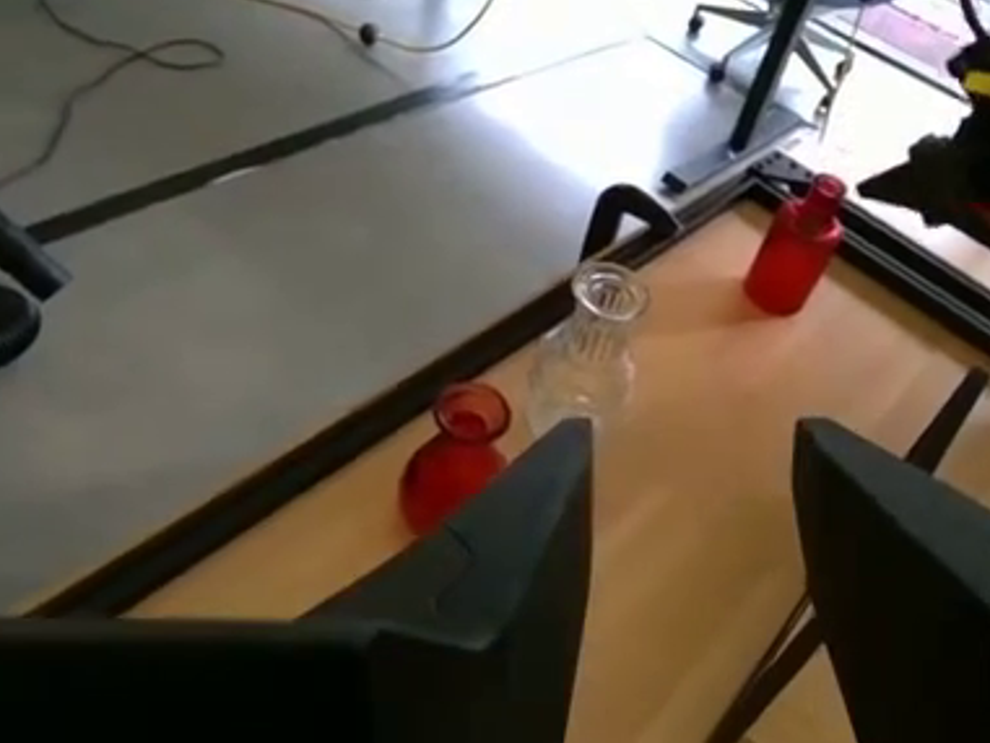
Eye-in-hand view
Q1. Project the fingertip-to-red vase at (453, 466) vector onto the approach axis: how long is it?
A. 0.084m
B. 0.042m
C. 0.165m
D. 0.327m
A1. D

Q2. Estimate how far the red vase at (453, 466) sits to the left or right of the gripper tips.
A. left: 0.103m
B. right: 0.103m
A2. A

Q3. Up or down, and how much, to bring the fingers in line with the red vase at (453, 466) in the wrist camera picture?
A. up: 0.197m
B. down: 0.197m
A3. B

